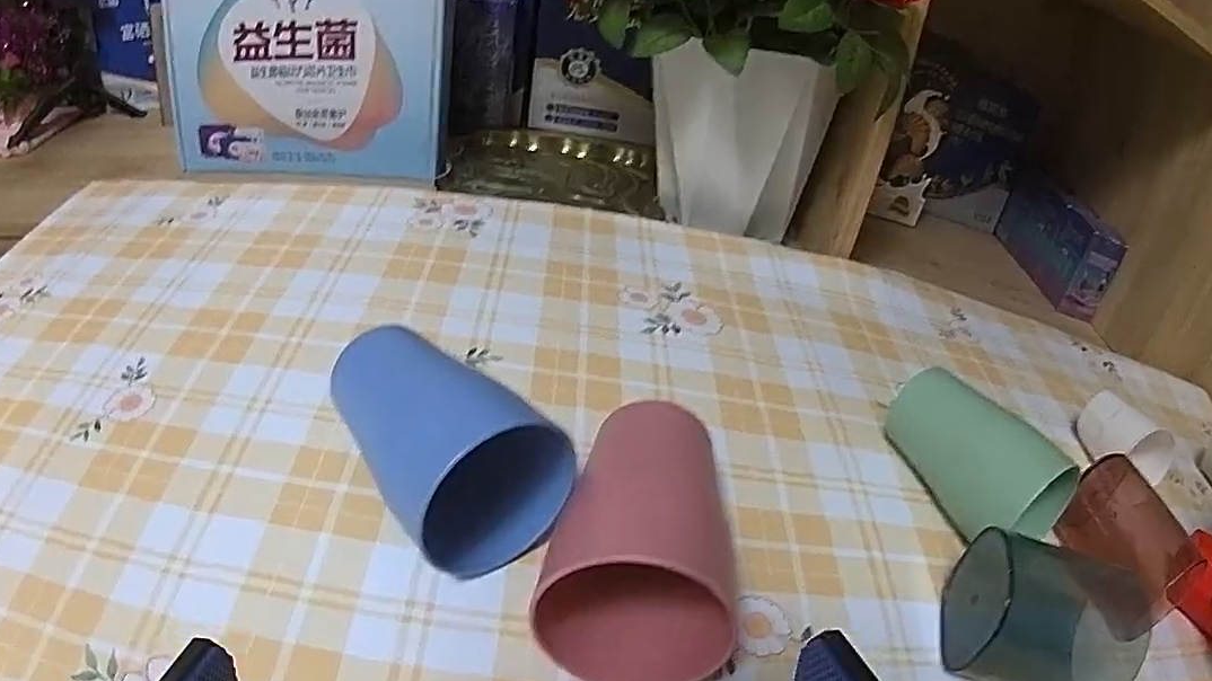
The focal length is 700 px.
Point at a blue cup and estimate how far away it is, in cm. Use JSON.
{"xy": [507, 471], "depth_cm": 29.6}
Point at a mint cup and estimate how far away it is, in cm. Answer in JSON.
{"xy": [971, 451], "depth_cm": 29.4}
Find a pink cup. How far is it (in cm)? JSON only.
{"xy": [632, 604], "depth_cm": 26.3}
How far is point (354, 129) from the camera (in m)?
0.581
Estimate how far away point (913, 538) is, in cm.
31.2
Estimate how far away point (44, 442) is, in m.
0.302
